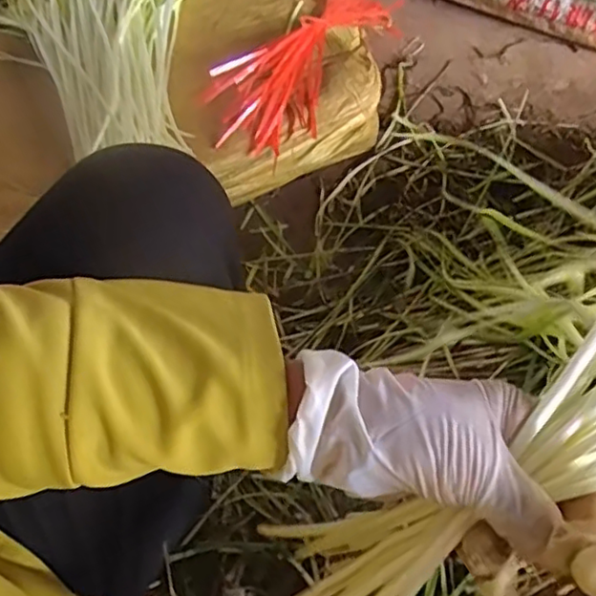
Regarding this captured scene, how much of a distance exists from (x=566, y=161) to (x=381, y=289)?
1.101 ft

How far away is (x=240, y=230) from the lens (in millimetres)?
790

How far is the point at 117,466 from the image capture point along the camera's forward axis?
29.7 cm

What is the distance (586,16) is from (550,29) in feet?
0.173

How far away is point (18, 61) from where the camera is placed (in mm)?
771

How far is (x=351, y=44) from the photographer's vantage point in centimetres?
76.7

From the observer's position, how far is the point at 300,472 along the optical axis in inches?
11.46

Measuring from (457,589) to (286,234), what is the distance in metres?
0.446

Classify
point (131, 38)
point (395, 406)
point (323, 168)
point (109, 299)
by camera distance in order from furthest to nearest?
point (323, 168)
point (131, 38)
point (109, 299)
point (395, 406)

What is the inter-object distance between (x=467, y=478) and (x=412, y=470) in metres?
0.023

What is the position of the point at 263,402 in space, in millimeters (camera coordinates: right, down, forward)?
(-16, 46, 282)

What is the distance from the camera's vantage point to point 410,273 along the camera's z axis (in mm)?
726

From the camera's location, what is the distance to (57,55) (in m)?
0.736

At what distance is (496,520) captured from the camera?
0.267m

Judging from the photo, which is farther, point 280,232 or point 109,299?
point 280,232

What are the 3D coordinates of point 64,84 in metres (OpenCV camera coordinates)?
(-0.278, -0.254, 0.725)

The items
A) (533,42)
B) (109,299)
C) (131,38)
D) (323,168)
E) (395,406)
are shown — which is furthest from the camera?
(533,42)

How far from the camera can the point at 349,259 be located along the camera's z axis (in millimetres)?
758

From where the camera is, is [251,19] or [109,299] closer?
[109,299]

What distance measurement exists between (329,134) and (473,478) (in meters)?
0.560

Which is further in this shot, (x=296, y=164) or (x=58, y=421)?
(x=296, y=164)

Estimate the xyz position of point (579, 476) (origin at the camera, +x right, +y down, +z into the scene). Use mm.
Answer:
(122, 77, 279)

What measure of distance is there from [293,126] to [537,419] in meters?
0.501
